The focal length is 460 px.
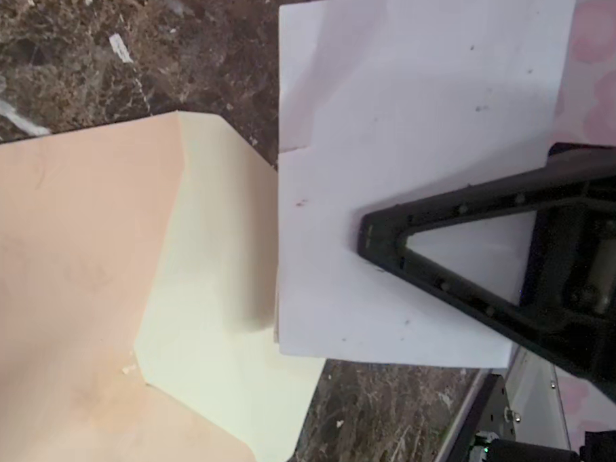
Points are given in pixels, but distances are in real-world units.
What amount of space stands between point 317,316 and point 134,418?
0.264 ft

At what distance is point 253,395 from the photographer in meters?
0.209

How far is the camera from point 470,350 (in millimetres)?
196

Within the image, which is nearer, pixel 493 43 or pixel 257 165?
pixel 493 43

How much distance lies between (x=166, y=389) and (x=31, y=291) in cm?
6.6

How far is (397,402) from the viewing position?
0.331 metres

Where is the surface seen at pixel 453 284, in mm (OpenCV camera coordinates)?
(47, 18, 183)

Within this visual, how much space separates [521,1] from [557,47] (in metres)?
0.017

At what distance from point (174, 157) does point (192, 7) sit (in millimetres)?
70

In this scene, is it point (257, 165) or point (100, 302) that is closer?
point (100, 302)

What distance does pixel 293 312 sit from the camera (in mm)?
188

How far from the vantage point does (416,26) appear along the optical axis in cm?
17.2

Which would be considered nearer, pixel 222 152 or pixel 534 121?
pixel 534 121

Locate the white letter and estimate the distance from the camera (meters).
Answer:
(408, 129), 0.179 meters

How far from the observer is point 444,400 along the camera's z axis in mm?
396

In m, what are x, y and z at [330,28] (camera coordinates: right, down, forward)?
(0.005, -0.064, 0.171)

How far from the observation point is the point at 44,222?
130 mm

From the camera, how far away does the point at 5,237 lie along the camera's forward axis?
0.392 feet
